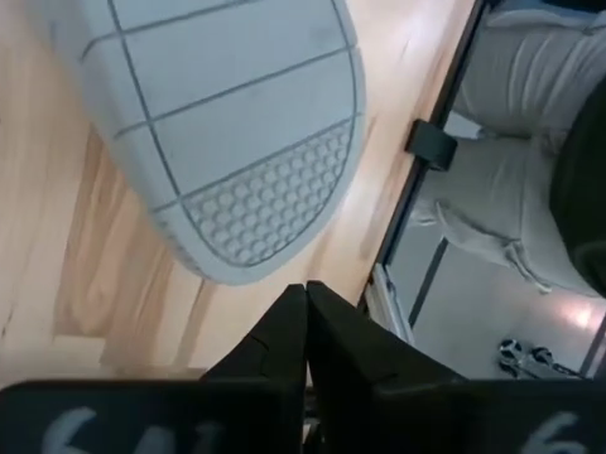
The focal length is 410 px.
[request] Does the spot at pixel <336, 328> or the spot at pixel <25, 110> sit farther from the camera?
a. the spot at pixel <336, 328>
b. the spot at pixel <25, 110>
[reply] b. the spot at pixel <25, 110>
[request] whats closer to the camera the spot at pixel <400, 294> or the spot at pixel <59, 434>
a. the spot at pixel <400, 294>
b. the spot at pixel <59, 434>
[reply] b. the spot at pixel <59, 434>
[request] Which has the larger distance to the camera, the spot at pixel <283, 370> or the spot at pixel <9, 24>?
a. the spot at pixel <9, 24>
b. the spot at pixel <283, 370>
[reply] a. the spot at pixel <9, 24>
